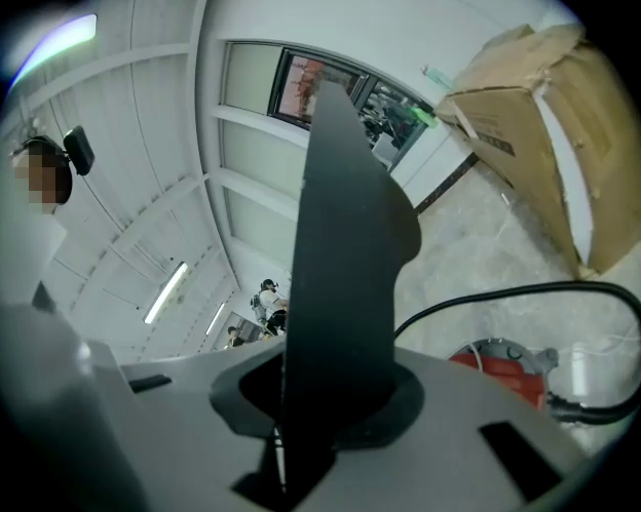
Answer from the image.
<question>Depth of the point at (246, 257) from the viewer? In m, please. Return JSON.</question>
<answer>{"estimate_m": 3.540}</answer>
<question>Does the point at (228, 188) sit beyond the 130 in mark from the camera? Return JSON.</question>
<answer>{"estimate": false}</answer>
